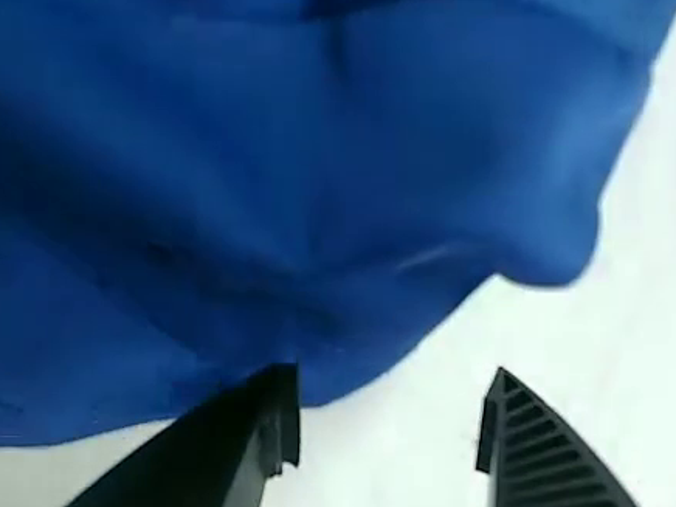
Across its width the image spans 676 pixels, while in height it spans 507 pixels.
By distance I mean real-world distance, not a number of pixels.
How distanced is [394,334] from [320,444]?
3.6cm

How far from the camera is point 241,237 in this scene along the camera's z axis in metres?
0.131

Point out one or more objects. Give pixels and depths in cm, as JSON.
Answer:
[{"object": "blue shirt", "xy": [230, 149], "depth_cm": 12.9}]

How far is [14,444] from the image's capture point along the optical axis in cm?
15.5

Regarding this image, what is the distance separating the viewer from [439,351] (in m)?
0.152

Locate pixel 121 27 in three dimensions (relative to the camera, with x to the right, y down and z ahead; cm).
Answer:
(-3.8, -4.0, 12.5)

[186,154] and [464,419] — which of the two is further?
[464,419]

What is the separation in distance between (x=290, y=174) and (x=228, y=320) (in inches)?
1.38

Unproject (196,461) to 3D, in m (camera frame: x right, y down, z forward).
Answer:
(-0.021, 0.031, 0.104)

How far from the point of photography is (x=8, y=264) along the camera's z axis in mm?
141

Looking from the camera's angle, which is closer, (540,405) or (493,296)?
(540,405)

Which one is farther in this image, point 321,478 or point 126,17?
point 321,478

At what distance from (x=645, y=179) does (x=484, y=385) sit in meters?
0.054

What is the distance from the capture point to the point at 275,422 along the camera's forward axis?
0.403ft

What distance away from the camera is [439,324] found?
5.74 inches

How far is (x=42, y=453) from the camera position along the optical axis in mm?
162

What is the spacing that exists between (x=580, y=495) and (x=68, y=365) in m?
0.102

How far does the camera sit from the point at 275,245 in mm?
132
